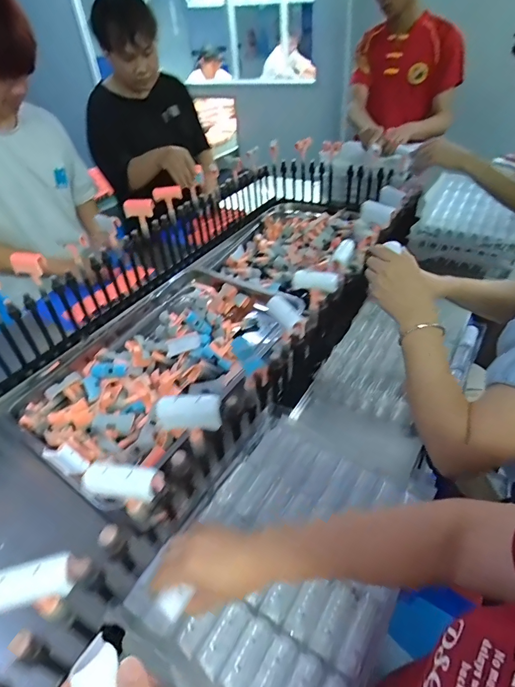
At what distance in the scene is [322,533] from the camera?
400mm

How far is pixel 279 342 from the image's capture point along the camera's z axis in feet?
2.159

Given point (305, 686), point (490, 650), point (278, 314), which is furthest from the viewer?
point (278, 314)

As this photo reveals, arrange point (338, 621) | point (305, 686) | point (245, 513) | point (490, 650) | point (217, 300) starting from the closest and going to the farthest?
point (490, 650)
point (305, 686)
point (338, 621)
point (245, 513)
point (217, 300)

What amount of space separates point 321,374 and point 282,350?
16.7cm

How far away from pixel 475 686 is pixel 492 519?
0.139 metres

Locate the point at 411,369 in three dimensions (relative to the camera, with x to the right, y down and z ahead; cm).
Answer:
(21.7, 3.7, 55.3)

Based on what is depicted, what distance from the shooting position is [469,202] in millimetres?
1178

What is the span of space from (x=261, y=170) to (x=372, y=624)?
1.361 m

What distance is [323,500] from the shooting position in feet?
1.795

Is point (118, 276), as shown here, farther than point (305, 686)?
Yes

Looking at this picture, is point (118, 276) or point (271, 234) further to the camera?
point (271, 234)

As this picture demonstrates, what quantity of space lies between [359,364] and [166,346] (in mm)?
434

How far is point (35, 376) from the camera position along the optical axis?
941 millimetres

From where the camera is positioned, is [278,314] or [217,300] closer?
[278,314]

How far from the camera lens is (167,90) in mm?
1372

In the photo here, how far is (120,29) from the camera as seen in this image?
118.7 cm

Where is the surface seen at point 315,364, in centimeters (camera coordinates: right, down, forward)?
(12.6, 4.6, 85.4)

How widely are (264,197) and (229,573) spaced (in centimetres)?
137.8

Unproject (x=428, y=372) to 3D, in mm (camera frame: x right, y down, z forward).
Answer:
(235, 39, 539)

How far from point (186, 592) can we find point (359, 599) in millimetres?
200

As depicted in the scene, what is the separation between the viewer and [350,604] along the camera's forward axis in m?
0.450

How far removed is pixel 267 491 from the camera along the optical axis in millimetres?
557
